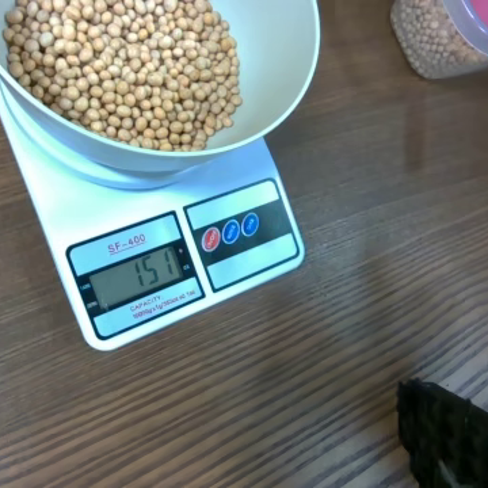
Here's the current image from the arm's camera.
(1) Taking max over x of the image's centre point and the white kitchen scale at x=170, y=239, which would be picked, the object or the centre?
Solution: the centre
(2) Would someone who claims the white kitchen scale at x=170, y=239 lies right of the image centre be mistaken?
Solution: yes
